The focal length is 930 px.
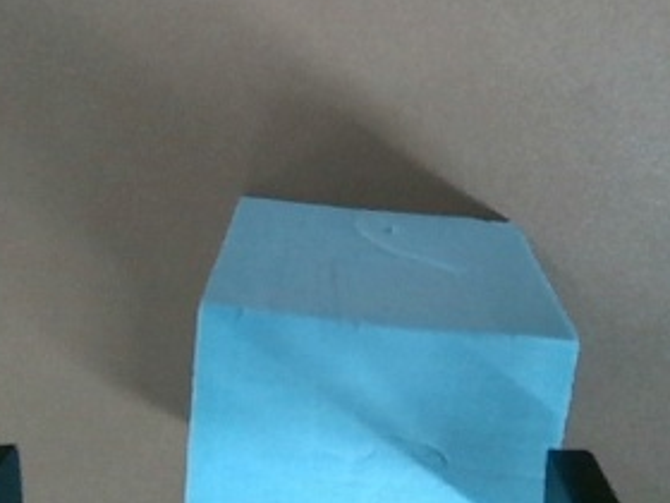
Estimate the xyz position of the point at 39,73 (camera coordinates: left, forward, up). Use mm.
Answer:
(63, 194, 38)

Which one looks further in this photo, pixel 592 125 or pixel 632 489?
pixel 632 489

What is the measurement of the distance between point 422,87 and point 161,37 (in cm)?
5.6

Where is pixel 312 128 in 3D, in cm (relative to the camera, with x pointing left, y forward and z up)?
(0.5, 19.7, 2.7)

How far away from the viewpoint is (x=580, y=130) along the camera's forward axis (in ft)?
0.646

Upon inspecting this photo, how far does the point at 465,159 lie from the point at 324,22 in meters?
0.042

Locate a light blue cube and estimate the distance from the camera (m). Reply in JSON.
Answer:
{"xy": [367, 449], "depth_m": 0.153}

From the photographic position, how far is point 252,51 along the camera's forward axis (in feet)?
0.630

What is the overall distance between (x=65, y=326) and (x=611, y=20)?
13.8cm

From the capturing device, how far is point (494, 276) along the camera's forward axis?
174 millimetres

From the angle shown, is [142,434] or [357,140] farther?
[142,434]

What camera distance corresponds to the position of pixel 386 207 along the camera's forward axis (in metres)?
0.203

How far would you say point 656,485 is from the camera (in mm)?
226

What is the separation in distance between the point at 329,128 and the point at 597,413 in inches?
3.61

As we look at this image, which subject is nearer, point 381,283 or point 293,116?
point 381,283

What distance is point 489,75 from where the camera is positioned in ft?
0.633

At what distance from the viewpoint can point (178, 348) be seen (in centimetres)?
21.5

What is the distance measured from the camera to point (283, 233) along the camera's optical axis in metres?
0.183
